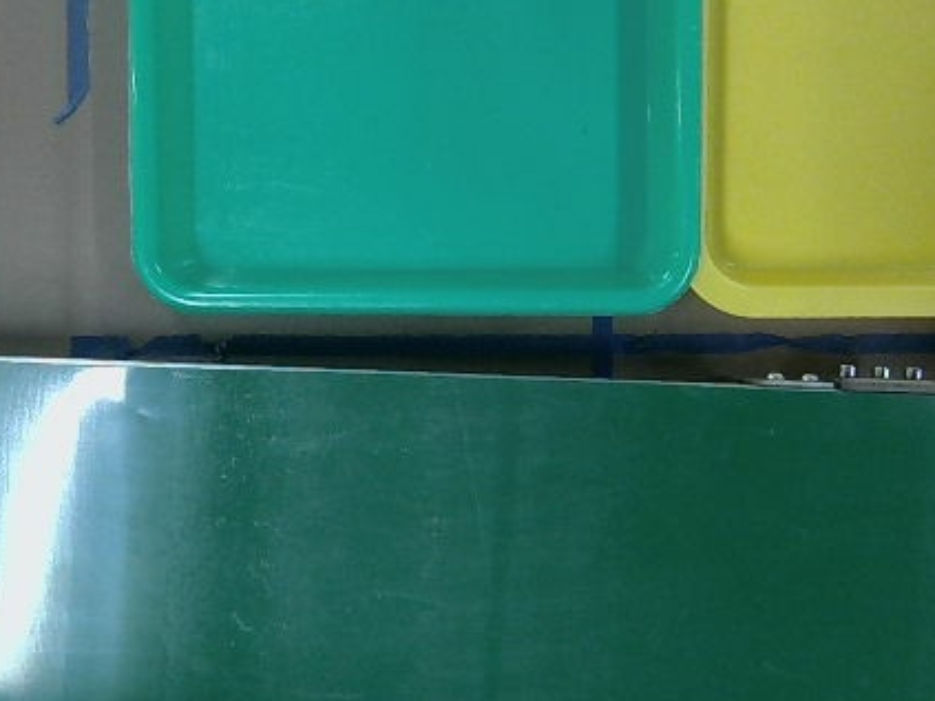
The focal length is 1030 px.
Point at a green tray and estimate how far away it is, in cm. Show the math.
Pixel: (421, 65)
Edge pixels: (133, 76), (699, 76)
Span in pixels = 699 - 133 = 566 px
Actual span: about 24.7 cm
Distance = focal length * actual span / span in pixels = 1030 * 24.7 / 566 = 44.9 cm
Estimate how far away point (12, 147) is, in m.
0.472
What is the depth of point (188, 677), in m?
0.419
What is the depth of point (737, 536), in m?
0.425
